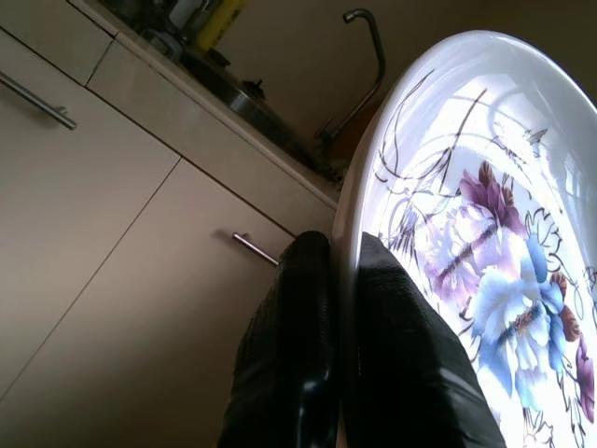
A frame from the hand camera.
Say how far the spot at (36, 231) is from the spot at (473, 154). (Unit: m)

0.621m.

Which is farther away in this picture, the spot at (72, 166) or the spot at (521, 107)?

The spot at (72, 166).

The spot at (552, 79) to the spot at (36, 113), how far, in m?

0.556m.

Determine whether the spot at (36, 113) is located at a distance greater than 0.21m from the camera. Yes or no?

Yes.

Which one is more in the foreground, the spot at (36, 231) or the spot at (522, 259)?

The spot at (522, 259).

Estimate the true distance between the spot at (522, 259) and the spot at (521, 107). (Unit: m)

0.062m.

Range to the spot at (473, 154), in m?

0.147m.

If I'm looking through this camera, how far away is the spot at (552, 79), in m?

0.148m.

